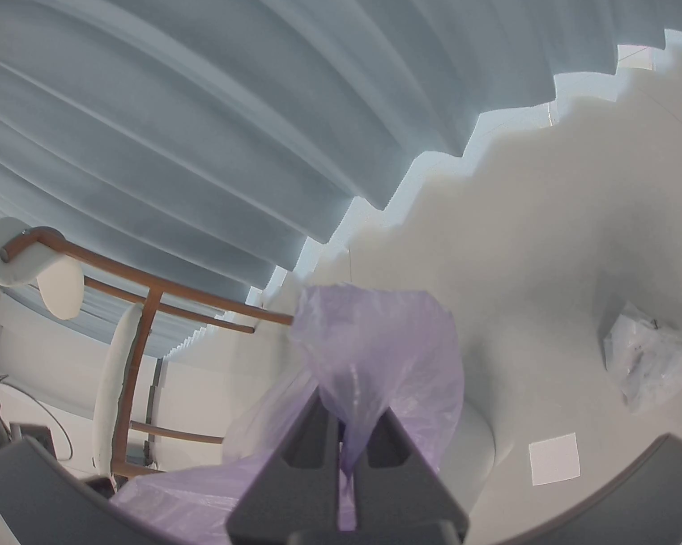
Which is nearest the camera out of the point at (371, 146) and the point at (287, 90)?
The point at (287, 90)
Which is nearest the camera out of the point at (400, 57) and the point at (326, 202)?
The point at (400, 57)
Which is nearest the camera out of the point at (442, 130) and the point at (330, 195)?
The point at (442, 130)
